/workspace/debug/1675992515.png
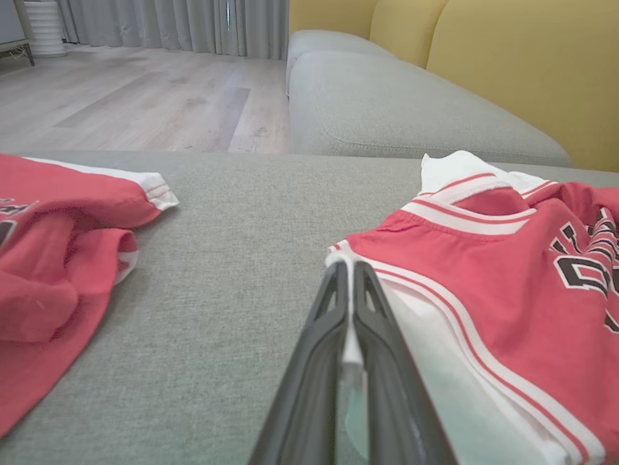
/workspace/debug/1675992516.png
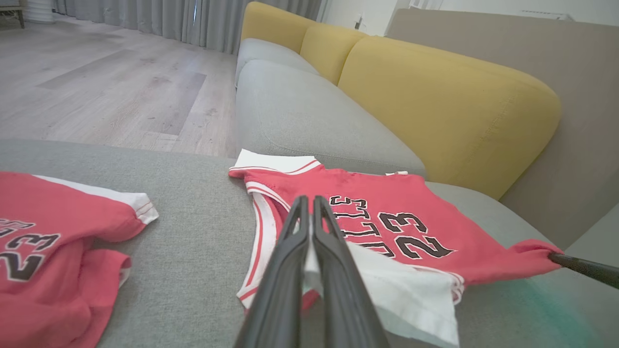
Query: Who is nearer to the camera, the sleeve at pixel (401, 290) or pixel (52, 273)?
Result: the sleeve at pixel (401, 290)
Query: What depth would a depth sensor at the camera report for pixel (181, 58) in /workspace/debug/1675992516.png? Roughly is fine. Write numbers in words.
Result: two hundred twenty-six centimetres
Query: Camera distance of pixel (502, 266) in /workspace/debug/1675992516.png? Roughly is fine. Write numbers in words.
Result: twenty-seven centimetres
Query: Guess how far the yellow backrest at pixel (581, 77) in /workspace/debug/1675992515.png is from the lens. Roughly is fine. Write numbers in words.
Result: sixty-three centimetres
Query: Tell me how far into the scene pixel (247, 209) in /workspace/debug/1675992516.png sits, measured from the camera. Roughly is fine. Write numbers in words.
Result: twenty-nine centimetres
